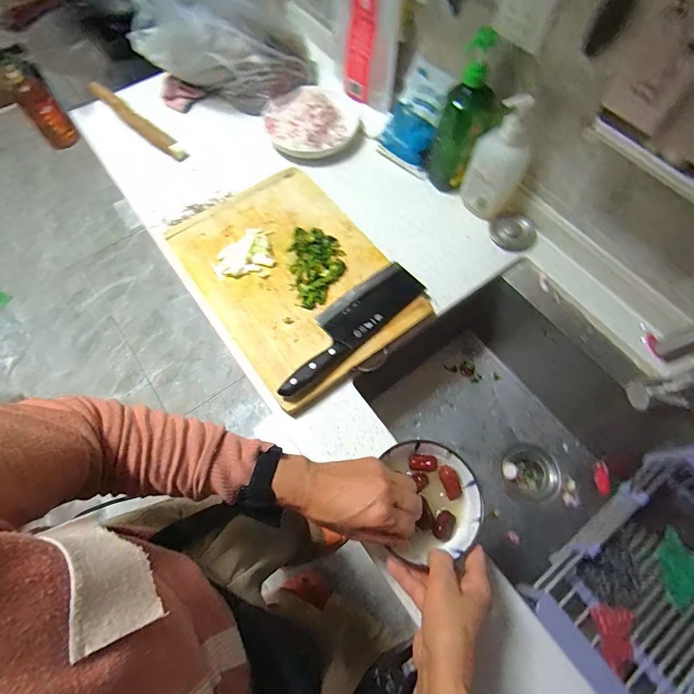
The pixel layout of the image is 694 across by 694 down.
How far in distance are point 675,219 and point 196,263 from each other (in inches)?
29.30

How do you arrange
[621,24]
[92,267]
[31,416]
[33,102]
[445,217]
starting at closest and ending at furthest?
[31,416] → [621,24] → [445,217] → [92,267] → [33,102]

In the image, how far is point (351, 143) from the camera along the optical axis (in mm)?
770

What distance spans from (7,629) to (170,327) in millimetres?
1415

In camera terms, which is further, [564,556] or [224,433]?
[564,556]

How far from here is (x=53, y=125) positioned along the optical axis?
174.9 centimetres

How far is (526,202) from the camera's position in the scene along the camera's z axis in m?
0.672

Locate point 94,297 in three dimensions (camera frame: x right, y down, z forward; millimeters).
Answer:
(-1000, -194, 1498)

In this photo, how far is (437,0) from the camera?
0.620 metres

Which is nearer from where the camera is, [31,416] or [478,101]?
[31,416]

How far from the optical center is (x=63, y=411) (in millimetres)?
306

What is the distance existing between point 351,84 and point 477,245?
1.487 feet

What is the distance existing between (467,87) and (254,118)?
48.4cm

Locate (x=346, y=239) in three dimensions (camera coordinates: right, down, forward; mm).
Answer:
(-1, -190, 669)

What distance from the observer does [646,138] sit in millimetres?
444

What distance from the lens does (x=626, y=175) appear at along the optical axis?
0.569 meters

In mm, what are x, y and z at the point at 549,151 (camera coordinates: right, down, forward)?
(331, -319, 618)

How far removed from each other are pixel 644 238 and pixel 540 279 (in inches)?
6.11

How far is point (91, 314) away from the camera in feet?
4.825

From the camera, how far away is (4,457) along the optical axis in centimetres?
23.3

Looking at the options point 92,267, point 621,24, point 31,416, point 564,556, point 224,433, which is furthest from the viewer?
point 92,267

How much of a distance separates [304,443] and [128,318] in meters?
1.248

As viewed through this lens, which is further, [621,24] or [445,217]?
[445,217]
